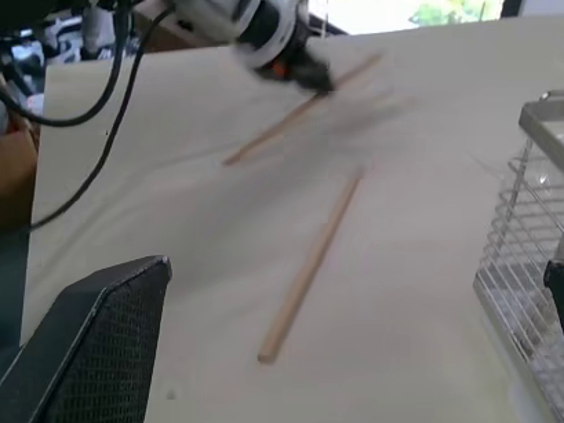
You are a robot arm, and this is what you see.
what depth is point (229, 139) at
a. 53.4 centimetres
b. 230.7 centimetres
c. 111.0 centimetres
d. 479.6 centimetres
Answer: a.
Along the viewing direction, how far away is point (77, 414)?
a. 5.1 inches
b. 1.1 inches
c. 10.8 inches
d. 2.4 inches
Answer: d.
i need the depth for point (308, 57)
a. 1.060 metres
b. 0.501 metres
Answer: b.
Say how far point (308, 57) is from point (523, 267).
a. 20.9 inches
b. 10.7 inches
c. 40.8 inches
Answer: b.
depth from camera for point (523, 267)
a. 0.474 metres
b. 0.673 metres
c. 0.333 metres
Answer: c.
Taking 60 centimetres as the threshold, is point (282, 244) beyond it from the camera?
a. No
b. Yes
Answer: a.
